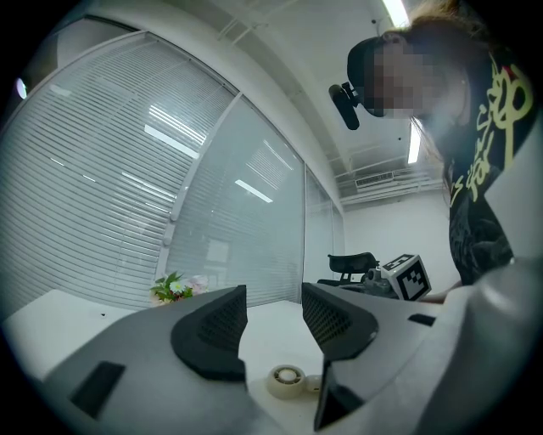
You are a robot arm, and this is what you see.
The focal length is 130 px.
[request] Can you see whether pixel x=352, y=186 or pixel x=267, y=177 is farther from the camera?
[reply] pixel x=352, y=186
[request] What's the camera depth reading for pixel x=274, y=144?
[reply] 1.13 m
[request] Less than 2 m from the camera: is that where pixel x=366, y=212 is? Return a boolean.
[reply] false
